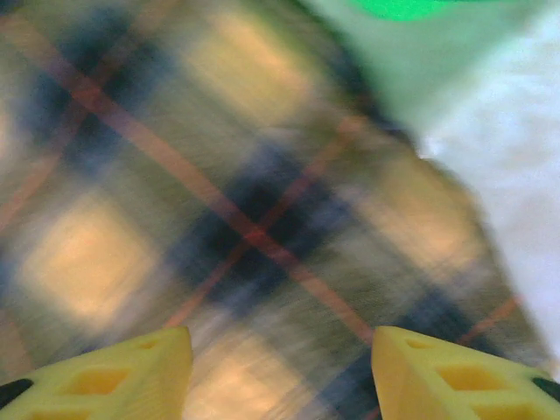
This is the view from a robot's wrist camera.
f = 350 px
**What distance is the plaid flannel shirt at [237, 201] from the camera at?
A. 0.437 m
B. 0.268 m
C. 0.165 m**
C. 0.165 m

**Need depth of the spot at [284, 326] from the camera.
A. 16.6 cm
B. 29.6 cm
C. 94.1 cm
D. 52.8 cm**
A. 16.6 cm

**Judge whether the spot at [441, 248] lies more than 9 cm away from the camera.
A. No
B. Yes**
B. Yes

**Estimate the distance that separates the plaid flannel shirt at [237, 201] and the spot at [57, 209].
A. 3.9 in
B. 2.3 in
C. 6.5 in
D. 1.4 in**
A. 3.9 in

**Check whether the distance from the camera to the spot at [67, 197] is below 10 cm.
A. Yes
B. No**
B. No

